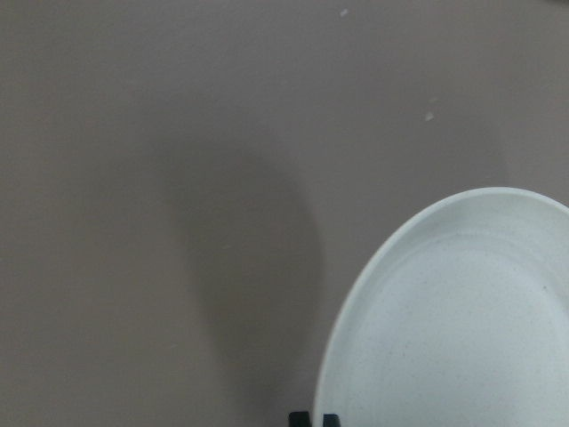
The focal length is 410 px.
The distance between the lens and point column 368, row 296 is 19 cm.
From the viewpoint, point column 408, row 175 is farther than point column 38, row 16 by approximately 13 cm.
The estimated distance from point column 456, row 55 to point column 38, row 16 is 32 cm.
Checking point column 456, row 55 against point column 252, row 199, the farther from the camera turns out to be point column 456, row 55.
